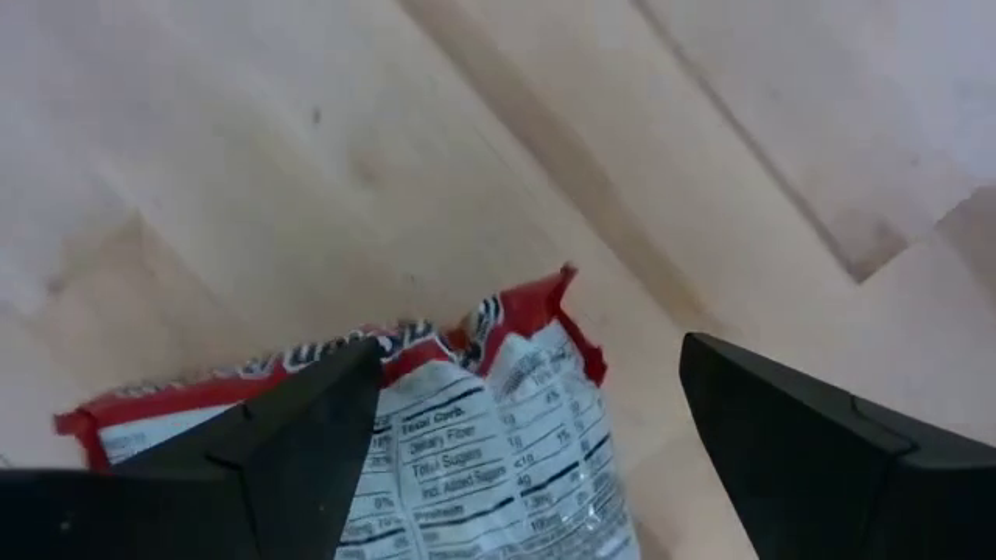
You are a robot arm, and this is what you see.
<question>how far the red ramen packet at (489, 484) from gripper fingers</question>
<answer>about 3 cm</answer>
